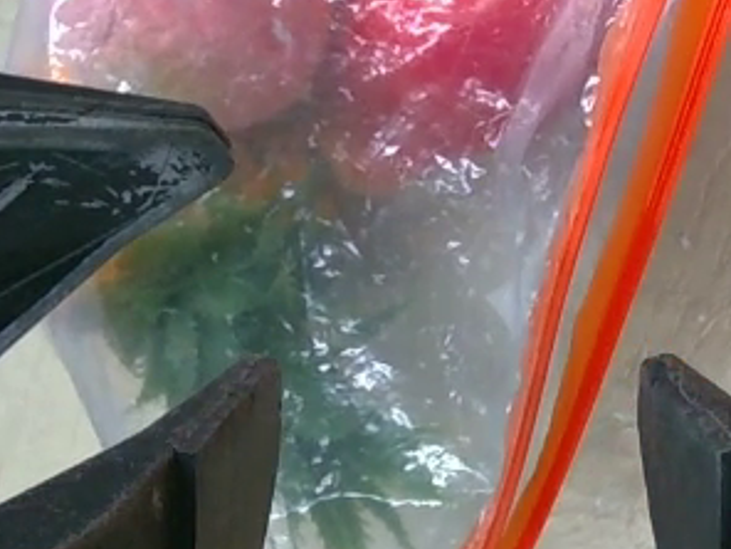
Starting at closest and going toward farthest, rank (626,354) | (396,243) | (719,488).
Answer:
(719,488), (396,243), (626,354)

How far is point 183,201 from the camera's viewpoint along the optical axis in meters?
0.19

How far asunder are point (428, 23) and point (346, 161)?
0.112 ft

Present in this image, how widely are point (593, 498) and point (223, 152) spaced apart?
0.14 metres

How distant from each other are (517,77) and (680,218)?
0.08m

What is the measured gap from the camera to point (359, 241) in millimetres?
210

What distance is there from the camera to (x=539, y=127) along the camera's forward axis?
0.617 feet

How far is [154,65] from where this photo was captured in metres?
0.22

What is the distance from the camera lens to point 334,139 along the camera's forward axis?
21.2 cm

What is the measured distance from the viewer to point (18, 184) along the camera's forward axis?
0.587ft

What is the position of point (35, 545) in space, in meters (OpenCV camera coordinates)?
(-0.026, 0.022, 0.081)

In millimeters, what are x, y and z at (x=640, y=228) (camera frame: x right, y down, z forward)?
(44, -7, 151)

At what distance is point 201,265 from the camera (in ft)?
0.72

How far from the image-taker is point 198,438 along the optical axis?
0.363 ft

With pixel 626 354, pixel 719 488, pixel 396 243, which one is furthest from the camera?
pixel 626 354

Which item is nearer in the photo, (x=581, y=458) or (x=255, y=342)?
(x=255, y=342)

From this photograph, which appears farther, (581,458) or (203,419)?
(581,458)

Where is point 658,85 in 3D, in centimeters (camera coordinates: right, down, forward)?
(4.4, -2.8, 14.1)

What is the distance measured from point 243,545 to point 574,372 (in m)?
0.06

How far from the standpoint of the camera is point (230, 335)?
0.22m

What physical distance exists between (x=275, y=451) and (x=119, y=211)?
6.7 centimetres

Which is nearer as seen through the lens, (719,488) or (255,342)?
(719,488)
